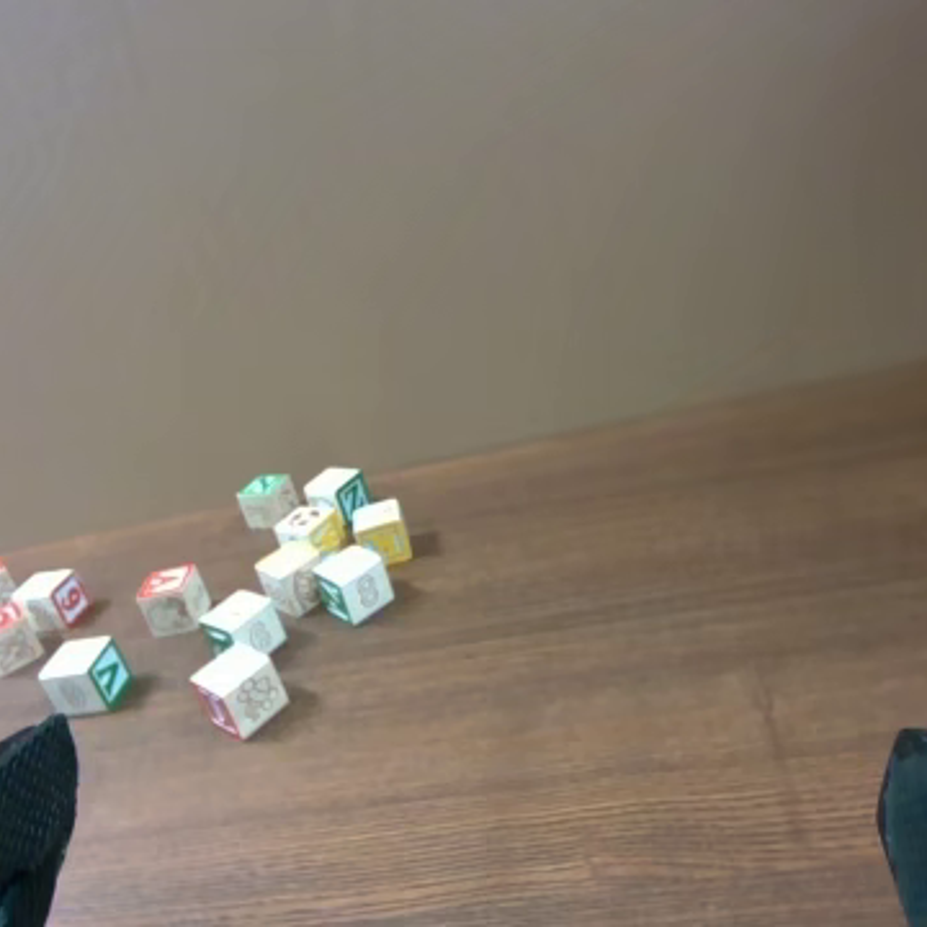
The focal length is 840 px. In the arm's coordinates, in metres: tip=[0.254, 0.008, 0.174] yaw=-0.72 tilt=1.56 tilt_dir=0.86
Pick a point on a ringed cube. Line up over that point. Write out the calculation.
Ringed cube: pixel (83, 673)
Spot straight below the gripper: below the picture
Error right in the picture ~ -0.254 m
Error up in the picture ~ 0.275 m
Picture right, in the arm's axes = (cos(yaw), sin(yaw)) = (cos(-0.72), sin(-0.72)) = (0.752, -0.659)
Picture up, in the arm's axes = (-sin(yaw), cos(yaw)) = (0.659, 0.752)
Move = error right * picture right + error up * picture up = -0.254 * (0.752, -0.659) + 0.275 * (0.659, 0.752) = (-0.010, 0.374) m
Goal = tip + move = (0.254, 0.008) + (-0.010, 0.374) = (0.244, 0.382) m
Distance to move = sqrt((-0.010)**2 + 0.374**2) = 0.374 m
Lined up already (within 0.02 m)? 0.374 >= 0.02, so no
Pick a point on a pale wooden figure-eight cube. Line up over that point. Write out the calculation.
Pale wooden figure-eight cube: pixel (173, 601)
Spot straight below the gripper: below the picture
Error right in the picture ~ -0.229 m
Error up in the picture ~ 0.340 m
Picture right, in the arm's axes = (cos(yaw), sin(yaw)) = (cos(-0.72), sin(-0.72)) = (0.752, -0.659)
Picture up, in the arm's axes = (-sin(yaw), cos(yaw)) = (0.659, 0.752)
Move = error right * picture right + error up * picture up = -0.229 * (0.752, -0.659) + 0.340 * (0.659, 0.752) = (0.052, 0.407) m
Goal = tip + move = (0.254, 0.008) + (0.052, 0.407) = (0.306, 0.415) m
Distance to move = sqrt(0.052**2 + 0.407**2) = 0.410 m
Lined up already (within 0.02 m)? 0.410 >= 0.02, so no
